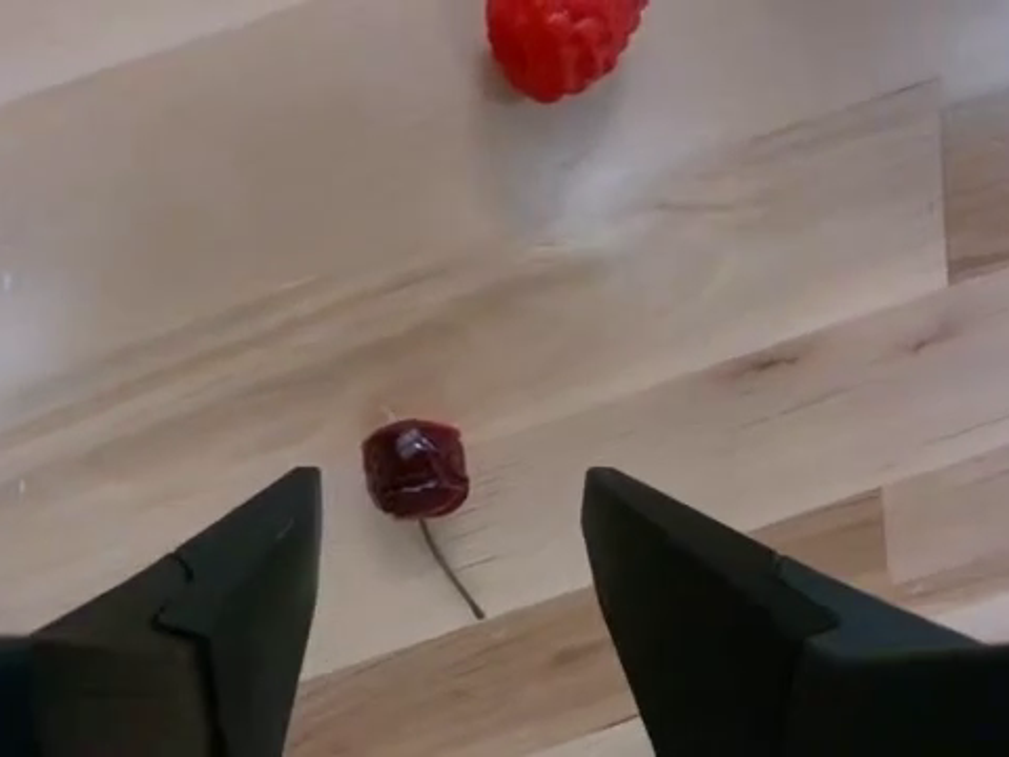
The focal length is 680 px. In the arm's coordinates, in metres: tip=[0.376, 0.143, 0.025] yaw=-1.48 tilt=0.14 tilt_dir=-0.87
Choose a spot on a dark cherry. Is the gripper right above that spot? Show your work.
Dark cherry: pixel (415, 467)
Where the gripper would land: (447, 460)
Gap right in the image: about -0.005 m
Gap up in the image: about -0.002 m
Image right, in the arm's axes = (cos(yaw), sin(yaw)) = (cos(-1.48), sin(-1.48)) = (0.091, -0.996)
Image up, in the arm's axes = (-sin(yaw), cos(yaw)) = (0.996, 0.091)
Move = gap right * image right + gap up * image up = -0.005 * (0.091, -0.996) + (-0.002) * (0.996, 0.091) = (-0.002, 0.005) m
Target = tip + move = (0.376, 0.143) + (-0.002, 0.005) = (0.374, 0.148) m
Distance to move = sqrt((-0.002)^2 + 0.005^2) = 0.005 m
Lined up (within 0.02 m)? 0.005 < 0.02, so yes
